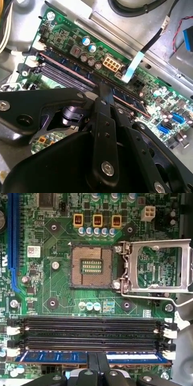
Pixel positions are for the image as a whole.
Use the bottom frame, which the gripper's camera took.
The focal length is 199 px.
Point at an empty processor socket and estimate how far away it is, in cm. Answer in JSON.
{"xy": [92, 264], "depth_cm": 19.7}
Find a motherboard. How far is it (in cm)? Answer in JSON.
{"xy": [57, 270], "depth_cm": 19.8}
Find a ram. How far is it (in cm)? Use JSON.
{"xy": [132, 357], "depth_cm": 18.0}
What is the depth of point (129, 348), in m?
0.197
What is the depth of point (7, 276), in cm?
19.8
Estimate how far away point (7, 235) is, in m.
0.190
